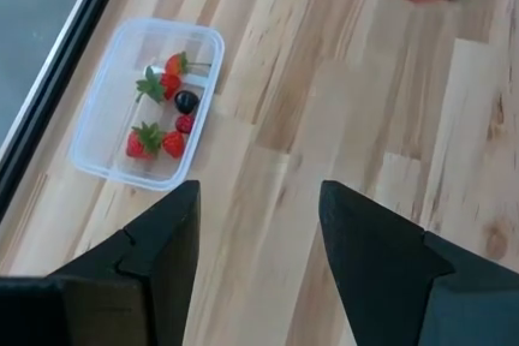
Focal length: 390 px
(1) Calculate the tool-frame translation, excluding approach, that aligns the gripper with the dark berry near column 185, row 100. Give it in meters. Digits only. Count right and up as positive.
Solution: -0.063, -0.057
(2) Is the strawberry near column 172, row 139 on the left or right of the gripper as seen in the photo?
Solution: left
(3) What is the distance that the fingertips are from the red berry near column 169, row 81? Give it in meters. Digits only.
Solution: 0.347
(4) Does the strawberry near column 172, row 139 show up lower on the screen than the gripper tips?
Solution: no
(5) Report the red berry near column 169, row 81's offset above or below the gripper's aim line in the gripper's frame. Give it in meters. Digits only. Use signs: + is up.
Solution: -0.039
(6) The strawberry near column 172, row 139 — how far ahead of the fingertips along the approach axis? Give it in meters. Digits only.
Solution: 0.287
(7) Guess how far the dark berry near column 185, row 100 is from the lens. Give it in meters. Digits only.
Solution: 0.428
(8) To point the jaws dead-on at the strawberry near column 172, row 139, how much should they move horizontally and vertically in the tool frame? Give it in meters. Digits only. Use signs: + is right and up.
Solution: -0.074, -0.091
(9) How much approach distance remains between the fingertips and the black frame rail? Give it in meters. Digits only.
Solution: 0.302
